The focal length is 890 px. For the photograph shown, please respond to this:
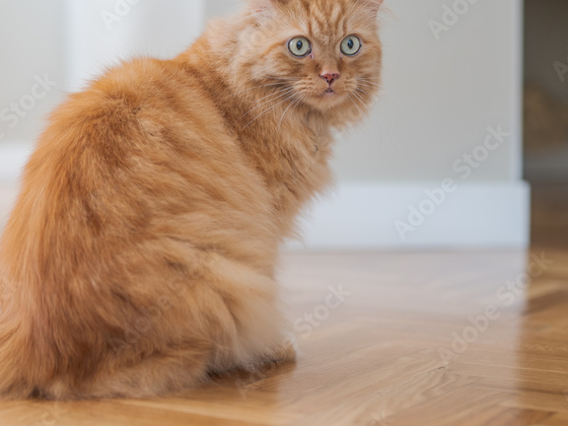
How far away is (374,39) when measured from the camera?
1.32 metres

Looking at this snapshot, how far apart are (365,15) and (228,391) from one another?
578mm

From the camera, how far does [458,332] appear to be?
1458 millimetres

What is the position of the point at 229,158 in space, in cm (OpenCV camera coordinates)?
(-7, -7, 118)

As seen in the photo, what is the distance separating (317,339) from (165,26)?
4.03 feet

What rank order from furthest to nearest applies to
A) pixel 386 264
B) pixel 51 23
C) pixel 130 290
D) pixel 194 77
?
pixel 51 23, pixel 386 264, pixel 194 77, pixel 130 290

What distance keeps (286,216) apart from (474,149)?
1204 millimetres

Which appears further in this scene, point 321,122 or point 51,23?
point 51,23

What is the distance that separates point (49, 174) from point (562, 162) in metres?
3.62

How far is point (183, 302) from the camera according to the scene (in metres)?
1.04

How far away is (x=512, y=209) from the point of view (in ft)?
7.71

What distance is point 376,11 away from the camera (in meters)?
1.34

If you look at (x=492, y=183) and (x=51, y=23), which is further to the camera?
(x=51, y=23)

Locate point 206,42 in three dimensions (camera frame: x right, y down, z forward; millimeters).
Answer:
(-115, -253, 1316)

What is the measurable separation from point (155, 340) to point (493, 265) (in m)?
1.20

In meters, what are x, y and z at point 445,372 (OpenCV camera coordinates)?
(0.21, 0.21, 1.23)

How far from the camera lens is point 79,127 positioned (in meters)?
1.09

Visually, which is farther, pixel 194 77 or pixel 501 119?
pixel 501 119

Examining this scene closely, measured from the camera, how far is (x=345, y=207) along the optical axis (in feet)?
7.54

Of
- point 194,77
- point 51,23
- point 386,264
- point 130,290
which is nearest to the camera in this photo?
point 130,290

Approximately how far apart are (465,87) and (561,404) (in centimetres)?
138

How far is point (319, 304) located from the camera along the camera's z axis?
168cm

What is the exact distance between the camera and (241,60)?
1.25m
